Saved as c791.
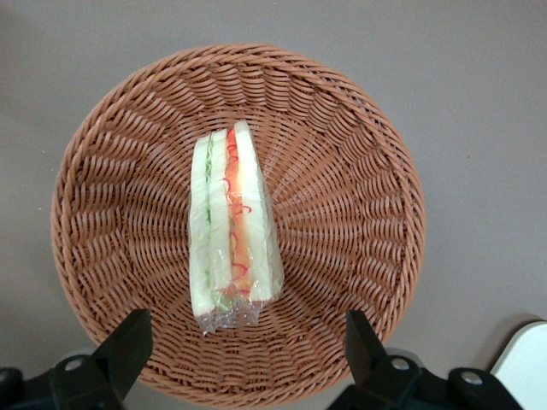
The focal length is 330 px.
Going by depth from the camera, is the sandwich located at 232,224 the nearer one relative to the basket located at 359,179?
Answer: Yes.
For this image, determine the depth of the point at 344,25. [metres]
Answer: 0.293 m.
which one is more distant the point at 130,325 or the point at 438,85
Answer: The point at 438,85.
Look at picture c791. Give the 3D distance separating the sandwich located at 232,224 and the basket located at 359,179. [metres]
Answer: 0.141 m.
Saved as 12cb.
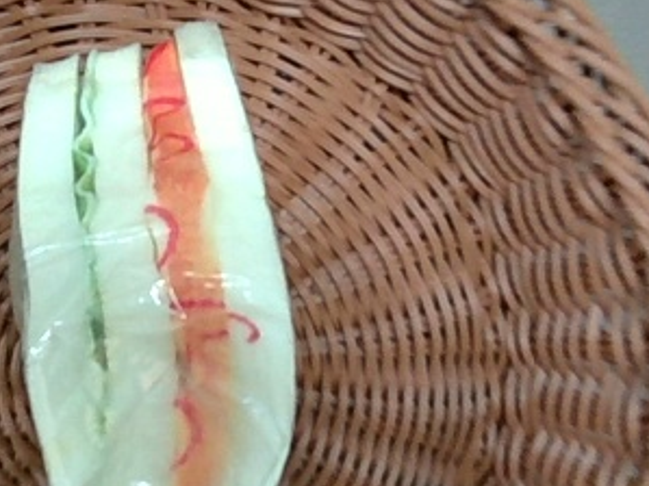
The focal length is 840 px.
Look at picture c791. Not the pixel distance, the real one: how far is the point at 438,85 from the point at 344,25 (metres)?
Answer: 0.102 m.
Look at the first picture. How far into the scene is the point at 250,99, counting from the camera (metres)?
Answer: 0.280 m.
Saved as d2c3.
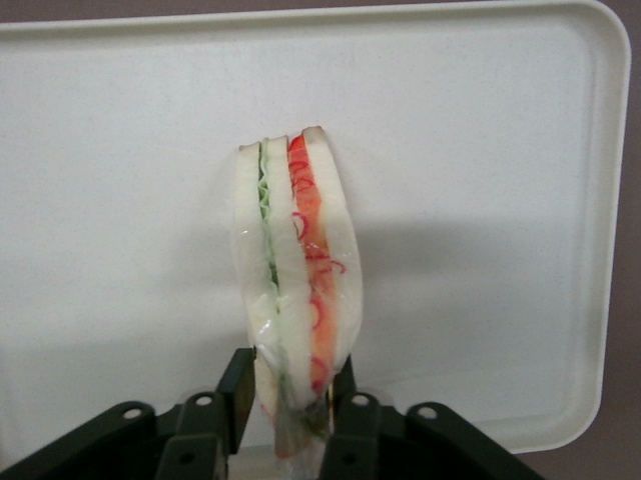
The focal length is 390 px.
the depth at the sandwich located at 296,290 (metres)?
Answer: 0.145 m.
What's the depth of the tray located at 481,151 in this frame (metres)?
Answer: 0.220 m.
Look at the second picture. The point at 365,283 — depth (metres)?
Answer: 0.246 m.
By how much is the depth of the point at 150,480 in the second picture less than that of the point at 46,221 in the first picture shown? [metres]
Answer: 0.174 m.
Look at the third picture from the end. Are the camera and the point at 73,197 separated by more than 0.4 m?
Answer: No.
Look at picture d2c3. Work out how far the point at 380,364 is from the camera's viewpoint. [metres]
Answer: 0.240 m.
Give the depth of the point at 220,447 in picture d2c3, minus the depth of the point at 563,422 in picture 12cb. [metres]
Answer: -0.144 m.
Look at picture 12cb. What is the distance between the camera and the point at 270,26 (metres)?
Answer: 0.237 m.
